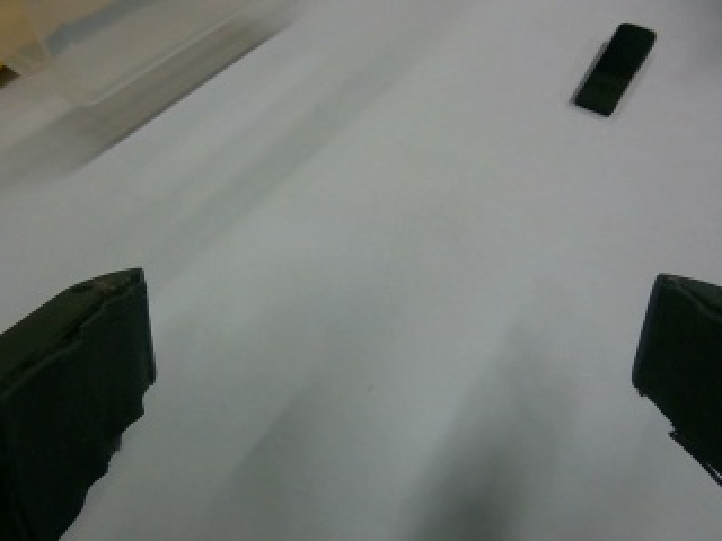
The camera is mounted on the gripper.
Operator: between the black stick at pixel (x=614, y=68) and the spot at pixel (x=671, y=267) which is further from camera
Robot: black stick at pixel (x=614, y=68)
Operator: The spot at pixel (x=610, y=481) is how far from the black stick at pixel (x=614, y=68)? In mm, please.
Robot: 172
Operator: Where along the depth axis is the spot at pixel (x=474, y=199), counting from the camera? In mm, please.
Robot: 176
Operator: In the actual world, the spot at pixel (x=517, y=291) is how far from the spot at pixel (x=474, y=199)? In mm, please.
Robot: 39
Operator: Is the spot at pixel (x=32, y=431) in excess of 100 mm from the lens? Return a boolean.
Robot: false
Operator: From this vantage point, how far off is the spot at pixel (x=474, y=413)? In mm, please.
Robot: 132
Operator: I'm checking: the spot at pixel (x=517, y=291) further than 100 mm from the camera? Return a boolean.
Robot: true
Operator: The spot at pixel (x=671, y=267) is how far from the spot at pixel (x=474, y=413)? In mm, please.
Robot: 88
